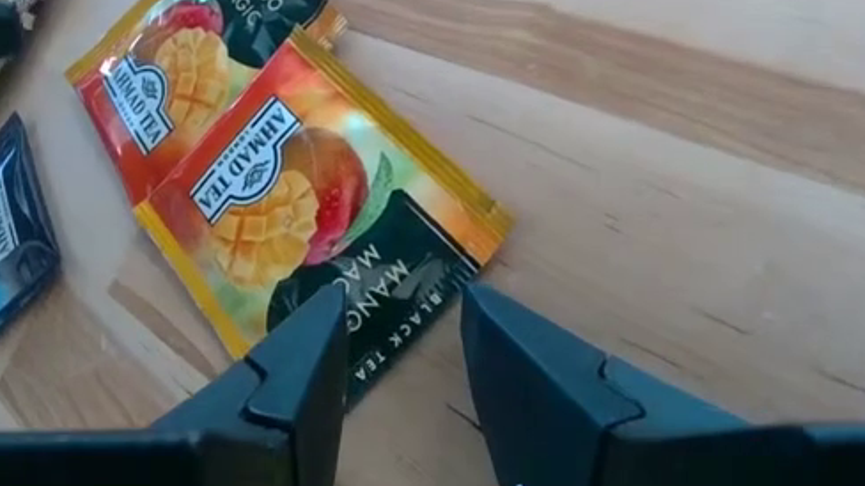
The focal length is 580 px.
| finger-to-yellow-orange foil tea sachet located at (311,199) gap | 37 mm. |
